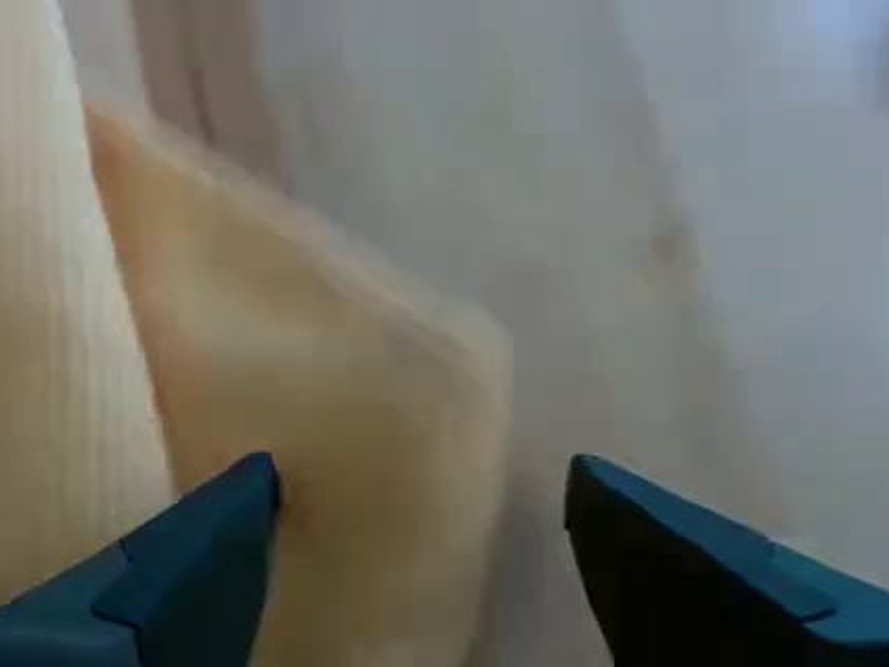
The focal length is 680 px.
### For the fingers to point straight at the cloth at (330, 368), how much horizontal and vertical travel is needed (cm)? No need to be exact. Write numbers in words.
left two centimetres, then up two centimetres

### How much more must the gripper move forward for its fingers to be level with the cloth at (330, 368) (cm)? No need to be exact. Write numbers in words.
two centimetres

